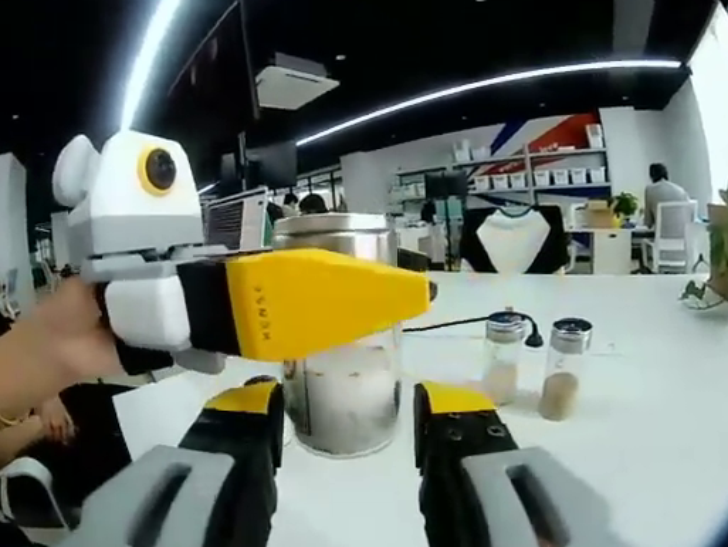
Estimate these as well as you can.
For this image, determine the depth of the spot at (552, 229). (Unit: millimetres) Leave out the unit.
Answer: 1014
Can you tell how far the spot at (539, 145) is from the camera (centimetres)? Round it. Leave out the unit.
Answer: 399
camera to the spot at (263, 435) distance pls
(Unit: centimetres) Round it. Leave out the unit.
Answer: 7
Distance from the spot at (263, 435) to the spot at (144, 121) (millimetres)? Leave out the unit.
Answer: 4341
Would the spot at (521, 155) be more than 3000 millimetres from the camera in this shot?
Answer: Yes
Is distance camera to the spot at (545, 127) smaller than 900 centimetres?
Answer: Yes
